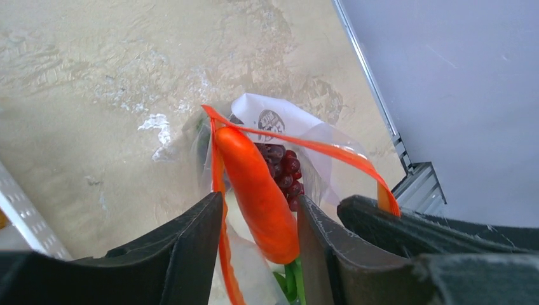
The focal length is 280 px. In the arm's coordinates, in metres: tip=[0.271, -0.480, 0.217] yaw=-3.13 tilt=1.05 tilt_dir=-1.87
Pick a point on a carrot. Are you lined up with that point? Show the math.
Carrot: pixel (270, 219)
Spot straight below the gripper: (242, 197)
Gap right in the picture ≈ 0.027 m
Gap up in the picture ≈ -0.015 m
Picture right, in the arm's axes = (cos(yaw), sin(yaw)) = (cos(-3.13), sin(-3.13)) = (-1.000, -0.012)
Picture up, in the arm's axes = (-sin(yaw), cos(yaw)) = (0.012, -1.000)
Move = gap right × picture right + gap up × picture up = 0.027 × (-1.000, -0.012) + (-0.015) × (0.012, -1.000) = (-0.027, 0.015) m
Target = tip + move = (0.271, -0.480) + (-0.027, 0.015) = (0.244, -0.465) m
Distance to move = √((-0.027)² + 0.015²) = 0.031 m
Lined up (within 0.02 m)? 0.031 ≥ 0.02, so no
